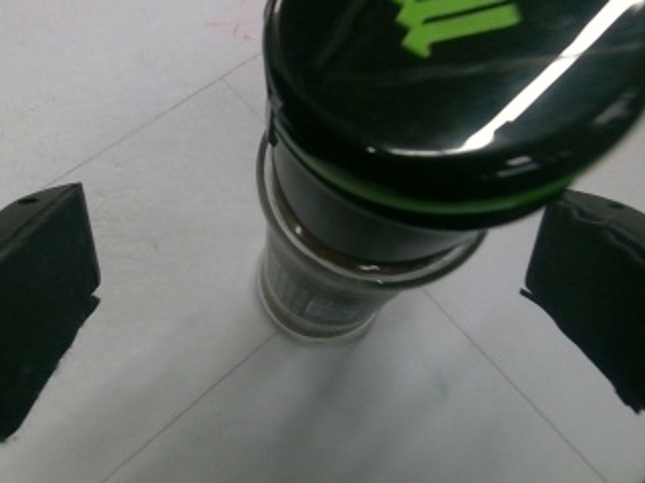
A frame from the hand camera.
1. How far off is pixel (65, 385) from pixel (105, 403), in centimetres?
1.4 cm
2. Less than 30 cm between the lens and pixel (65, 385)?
yep
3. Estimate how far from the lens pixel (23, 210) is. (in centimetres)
6.8 cm
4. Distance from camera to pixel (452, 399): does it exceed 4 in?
yep
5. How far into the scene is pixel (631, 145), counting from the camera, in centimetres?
18.6 cm
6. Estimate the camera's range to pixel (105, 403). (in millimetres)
125 mm
